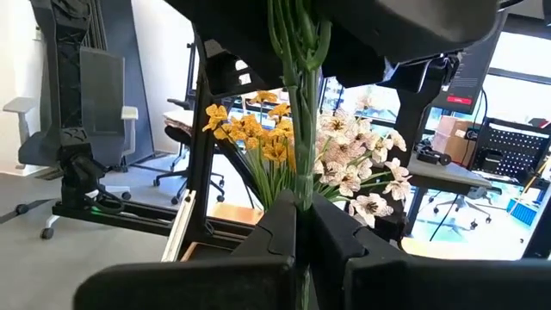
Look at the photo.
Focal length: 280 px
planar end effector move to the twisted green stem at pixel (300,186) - Left: 0.4 centimetres, up: 1.1 centimetres
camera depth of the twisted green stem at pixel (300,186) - 9.7 centimetres
